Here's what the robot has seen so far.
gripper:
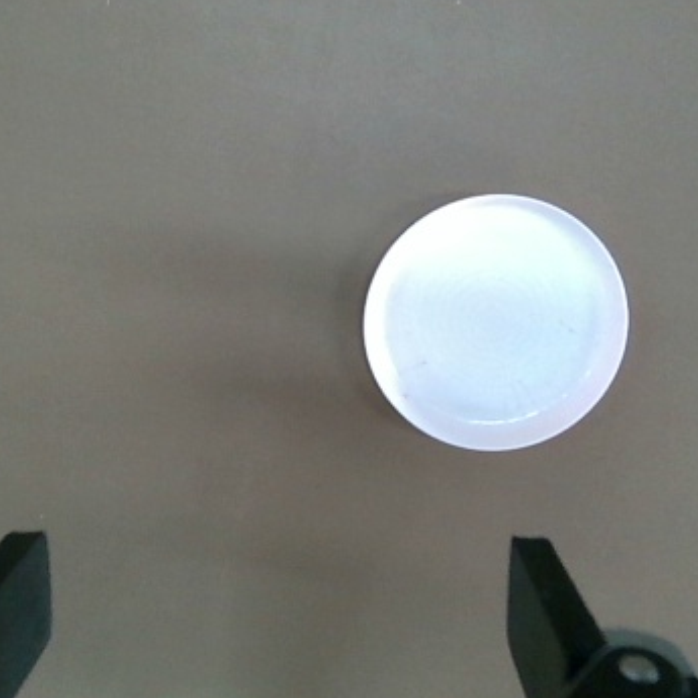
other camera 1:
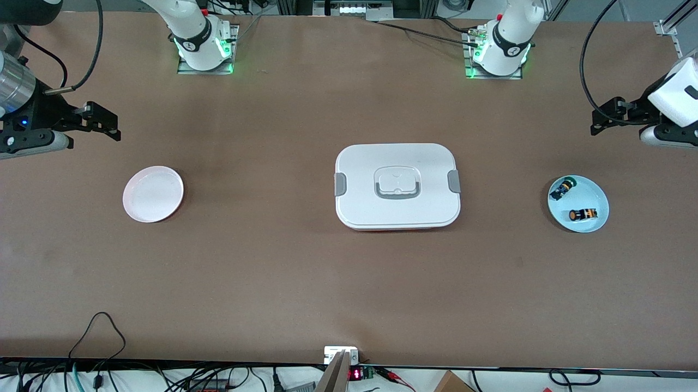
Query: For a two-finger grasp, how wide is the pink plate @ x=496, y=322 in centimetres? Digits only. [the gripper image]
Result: 18.8
